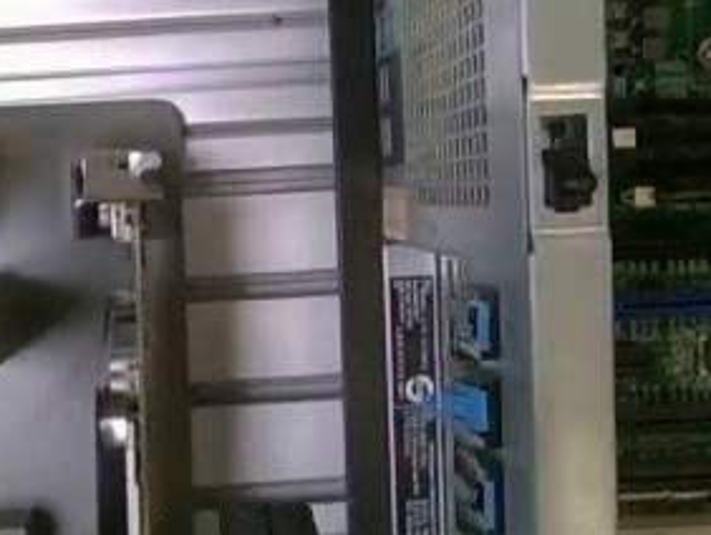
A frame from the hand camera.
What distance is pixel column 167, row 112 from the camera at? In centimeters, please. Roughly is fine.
36
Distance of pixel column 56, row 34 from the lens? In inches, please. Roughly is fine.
14
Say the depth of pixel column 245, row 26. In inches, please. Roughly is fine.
14
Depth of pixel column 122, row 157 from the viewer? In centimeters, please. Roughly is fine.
24
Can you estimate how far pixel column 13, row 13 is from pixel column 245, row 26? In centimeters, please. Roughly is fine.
9
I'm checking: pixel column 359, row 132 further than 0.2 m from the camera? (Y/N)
Y.
